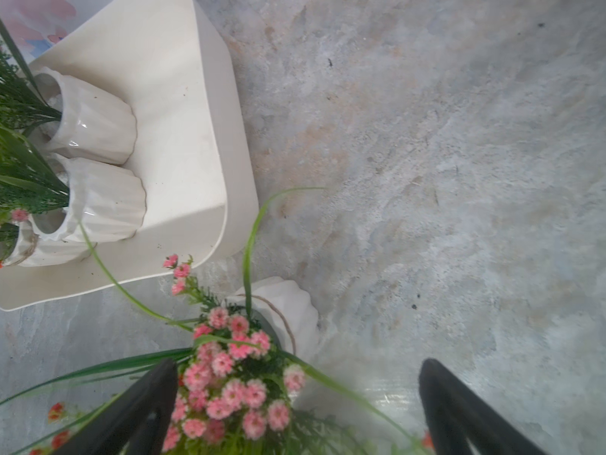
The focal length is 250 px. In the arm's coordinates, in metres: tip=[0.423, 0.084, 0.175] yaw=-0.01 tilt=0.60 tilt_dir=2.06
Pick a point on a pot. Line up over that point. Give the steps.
Pot: at (94, 133)
Where the gripper would land: (356, 291)
Gap right in the image ≈ -0.283 m
Gap up in the image ≈ 0.158 m
Image right, in the arm's axes = (cos(yaw), sin(yaw)) = (cos(-0.01), sin(-0.01)) = (1.000, -0.010)
Image up, in the arm's axes = (-sin(yaw), cos(yaw)) = (0.010, 1.000)
Move = gap right × image right + gap up × image up = -0.283 × (1.000, -0.010) + 0.158 × (0.010, 1.000) = (-0.281, 0.161) m
New position = tip + move = (0.423, 0.084) + (-0.281, 0.161) = (0.142, 0.245) m
Length of the move = √((-0.281)² + 0.161²) = 0.324 m
Lined up before moving (within 0.02 m)? 0.324 ≥ 0.02, so no
